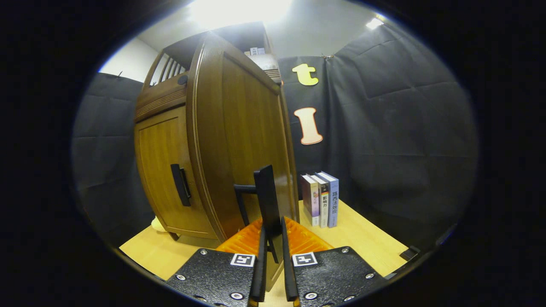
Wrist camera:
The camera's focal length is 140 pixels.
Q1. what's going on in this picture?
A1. a fisheye view from a gripper shows a wooden cabinet with black handles on a light wood surface, with a few books beside it and dark cloth hung behind.

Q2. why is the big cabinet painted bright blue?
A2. it isn't blue, the cabinet is brown wood.

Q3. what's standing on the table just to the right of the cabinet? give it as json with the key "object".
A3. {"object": "books"}

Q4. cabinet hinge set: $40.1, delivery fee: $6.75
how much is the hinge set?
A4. $40.1

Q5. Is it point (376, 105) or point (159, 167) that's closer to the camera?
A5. point (159, 167)

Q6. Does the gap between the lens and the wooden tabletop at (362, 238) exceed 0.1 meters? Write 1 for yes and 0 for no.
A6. 1

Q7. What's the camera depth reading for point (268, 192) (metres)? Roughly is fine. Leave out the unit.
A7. 0.12

